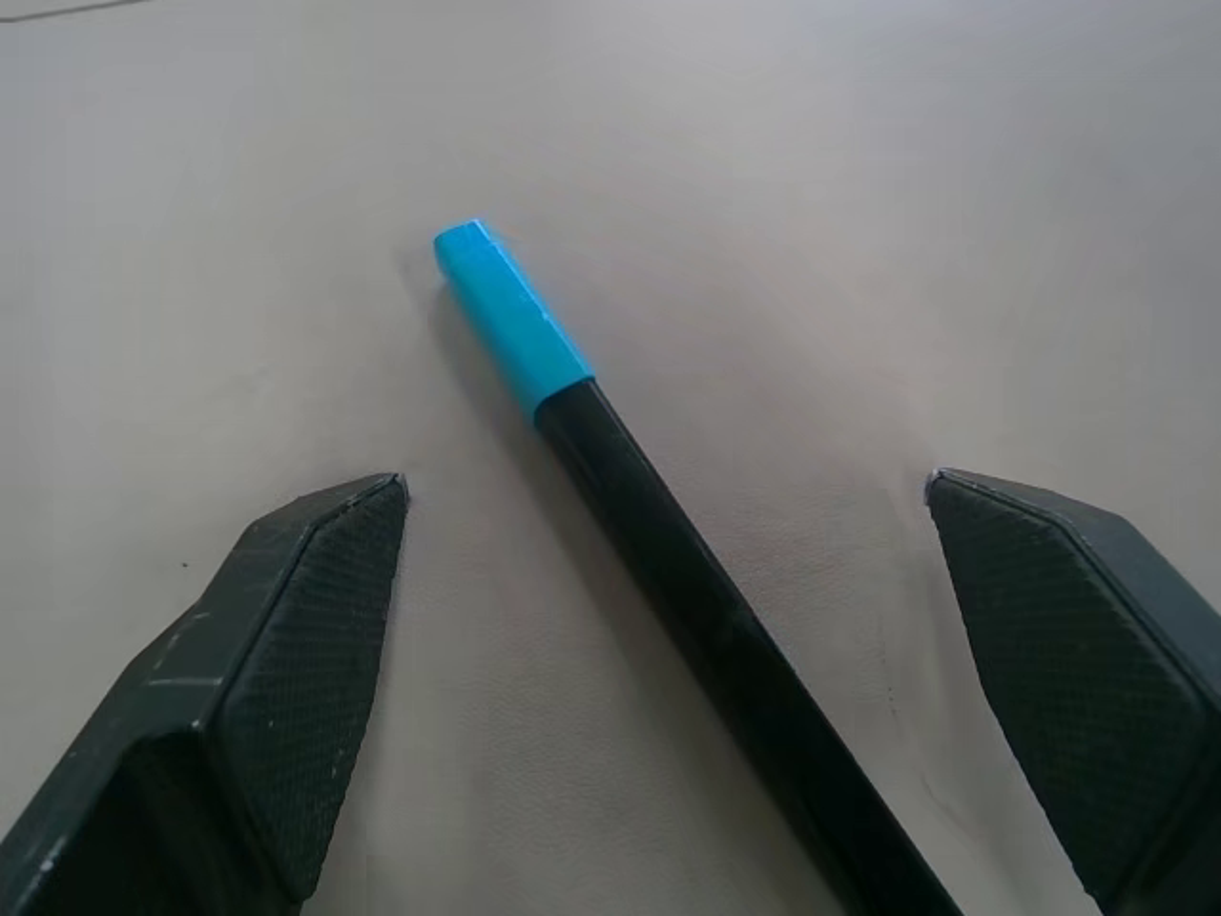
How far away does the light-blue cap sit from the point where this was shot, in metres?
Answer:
0.108 m
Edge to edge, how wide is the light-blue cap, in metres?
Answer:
0.010 m
